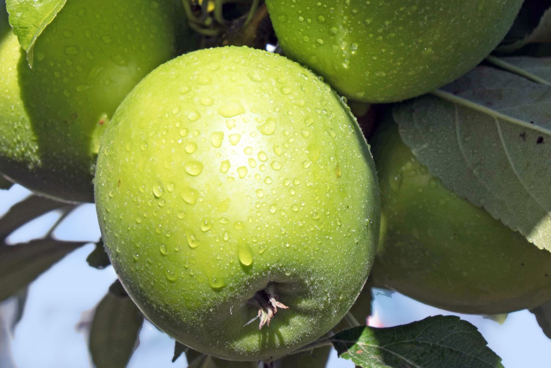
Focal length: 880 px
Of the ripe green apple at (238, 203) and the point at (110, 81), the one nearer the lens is the ripe green apple at (238, 203).
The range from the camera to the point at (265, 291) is 22.8 centimeters.
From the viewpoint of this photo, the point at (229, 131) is 21.6 centimeters away.
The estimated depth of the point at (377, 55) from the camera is 23.9 centimeters.
